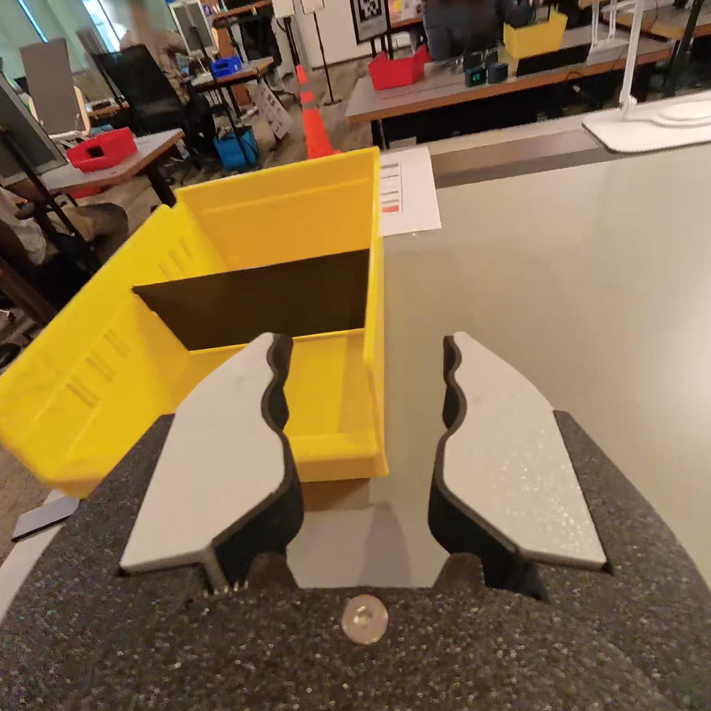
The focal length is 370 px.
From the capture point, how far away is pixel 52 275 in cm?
181.8

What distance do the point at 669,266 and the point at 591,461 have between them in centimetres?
33.3

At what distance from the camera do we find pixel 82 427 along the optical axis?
247 millimetres

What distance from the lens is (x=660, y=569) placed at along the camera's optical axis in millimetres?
57

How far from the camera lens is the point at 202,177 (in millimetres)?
3791

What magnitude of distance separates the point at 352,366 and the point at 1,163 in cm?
186.6

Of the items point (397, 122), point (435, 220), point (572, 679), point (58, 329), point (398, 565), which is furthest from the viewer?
point (397, 122)

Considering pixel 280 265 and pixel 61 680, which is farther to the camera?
pixel 280 265

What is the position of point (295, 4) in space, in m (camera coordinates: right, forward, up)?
(-0.726, 4.755, 4.318)

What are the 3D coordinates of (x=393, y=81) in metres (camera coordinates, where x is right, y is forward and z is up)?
(0.182, 1.761, 1.264)

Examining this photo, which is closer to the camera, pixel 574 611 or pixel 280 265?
pixel 574 611

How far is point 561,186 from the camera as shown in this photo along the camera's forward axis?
0.445 meters

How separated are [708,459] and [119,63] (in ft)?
14.066

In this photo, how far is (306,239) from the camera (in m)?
0.410

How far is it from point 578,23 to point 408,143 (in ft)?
3.055

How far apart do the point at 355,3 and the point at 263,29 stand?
349.5 cm

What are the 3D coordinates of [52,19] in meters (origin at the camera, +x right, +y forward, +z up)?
(-3.805, 4.965, 4.221)

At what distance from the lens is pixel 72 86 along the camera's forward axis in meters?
2.113

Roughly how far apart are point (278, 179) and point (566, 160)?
15.05 inches

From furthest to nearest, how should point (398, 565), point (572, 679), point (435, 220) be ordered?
point (435, 220) > point (398, 565) > point (572, 679)

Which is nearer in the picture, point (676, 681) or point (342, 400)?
point (676, 681)

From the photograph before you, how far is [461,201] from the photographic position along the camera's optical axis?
0.469 meters

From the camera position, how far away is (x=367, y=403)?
10.91 inches
